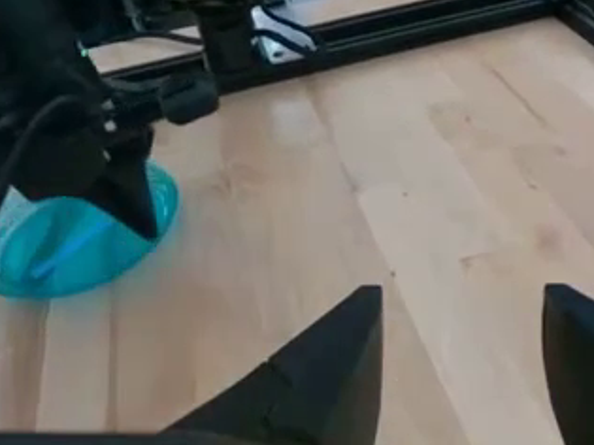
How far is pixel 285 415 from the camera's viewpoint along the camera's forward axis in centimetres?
6.3

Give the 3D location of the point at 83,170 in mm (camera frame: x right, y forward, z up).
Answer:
(-119, 374, 30)

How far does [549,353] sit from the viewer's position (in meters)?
0.096

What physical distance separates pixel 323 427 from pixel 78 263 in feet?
1.434

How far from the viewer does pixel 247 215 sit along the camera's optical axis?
1.623 feet

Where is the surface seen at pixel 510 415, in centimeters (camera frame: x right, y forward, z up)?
(11.8, 32.8, -10.7)

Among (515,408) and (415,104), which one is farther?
(415,104)

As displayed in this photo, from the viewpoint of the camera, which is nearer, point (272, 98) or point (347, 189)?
point (347, 189)

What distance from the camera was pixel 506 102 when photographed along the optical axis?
546 mm

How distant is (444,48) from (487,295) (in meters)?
0.344

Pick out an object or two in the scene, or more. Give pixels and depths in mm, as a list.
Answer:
- plate (78, 238): 483 mm

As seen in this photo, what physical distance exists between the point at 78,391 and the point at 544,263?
0.308m

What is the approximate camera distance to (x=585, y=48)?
592mm

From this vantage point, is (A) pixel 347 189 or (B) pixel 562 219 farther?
(A) pixel 347 189

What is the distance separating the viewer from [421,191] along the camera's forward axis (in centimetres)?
47.7

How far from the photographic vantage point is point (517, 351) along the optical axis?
1.168ft

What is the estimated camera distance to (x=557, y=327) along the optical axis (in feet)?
0.302

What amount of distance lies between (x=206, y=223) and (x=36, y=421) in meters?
0.177
